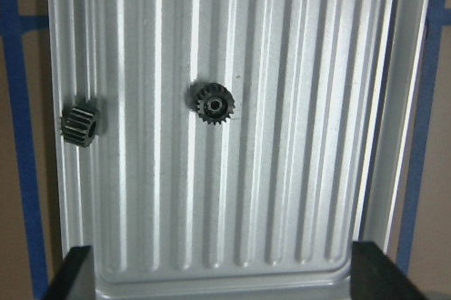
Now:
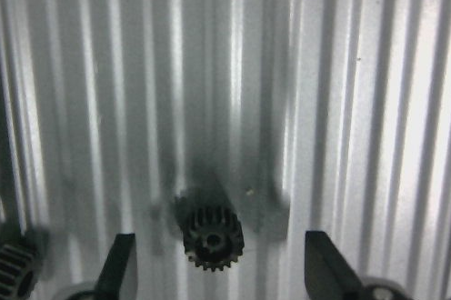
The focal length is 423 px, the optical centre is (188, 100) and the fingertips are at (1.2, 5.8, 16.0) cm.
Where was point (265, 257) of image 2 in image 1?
[246, 124]
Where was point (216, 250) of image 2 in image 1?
[217, 111]
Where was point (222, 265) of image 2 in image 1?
[220, 120]
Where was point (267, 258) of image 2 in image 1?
[248, 124]
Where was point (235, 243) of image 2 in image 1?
[230, 104]
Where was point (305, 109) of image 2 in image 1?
[276, 21]
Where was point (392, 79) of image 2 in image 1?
[330, 3]
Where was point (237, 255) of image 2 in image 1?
[230, 114]
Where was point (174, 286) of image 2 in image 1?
[186, 142]
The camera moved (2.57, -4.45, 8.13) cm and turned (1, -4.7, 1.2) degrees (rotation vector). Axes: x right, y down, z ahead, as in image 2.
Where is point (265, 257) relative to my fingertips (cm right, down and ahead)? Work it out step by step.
In image 1: (246, 124)
Lens distortion: small
With the camera's turn undone = (246, 124) rotated by (-1, 4.7, -1.2) degrees = (282, 130)
Disparity in y = 130 - 257 = -127 px
Pixels from centre = 130 - 100 = 30 px
Depth = (focal length × move down - pixels from centre × move ahead) / disparity = (423 × (-4.45) - 30 × 8.13) / (-127) = (-1882.35 - 243.9) / (-127) = -2126.25 / (-127) = 16.7 cm
Right of the camera = (x - centre x) × depth / focal length = (265 - 188) × 16.7 / 423 = 3.0 cm
Down from the camera = (y - centre y) × depth / focal length = (257 - 100) × 16.7 / 423 = 6.2 cm
From the fingertips = (right, down, depth) - fingertips = (3.0, 6.2, 16.7) - (1.2, 5.8, 16.0) = (1.8, 0.4, 0.7) cm
Between the fingers? maybe
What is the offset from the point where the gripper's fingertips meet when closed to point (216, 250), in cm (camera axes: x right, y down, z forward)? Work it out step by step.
In image 1: (217, 111)
Lens distortion: small
With the camera's turn undone = (217, 111) rotated by (-1, 4.7, -1.2) degrees = (252, 118)
Disparity in y = 118 - 250 = -132 px
Pixels from centre = 118 - 100 = 18 px
Depth = (focal length × move down - pixels from centre × move ahead) / disparity = (423 × (-4.45) - 18 × 8.13) / (-132) = (-1882.35 - 146.34) / (-132) = -2028.69 / (-132) = 15.4 cm
Right of the camera = (x - centre x) × depth / focal length = (216 - 188) × 15.4 / 423 = 1.0 cm
Down from the camera = (y - centre y) × depth / focal length = (250 - 100) × 15.4 / 423 = 5.5 cm
From the fingertips = (right, down, depth) - fingertips = (1.0, 5.5, 15.4) - (1.2, 5.8, 16.0) = (-0.2, -0.3, -0.6) cm
Between the fingers? yes
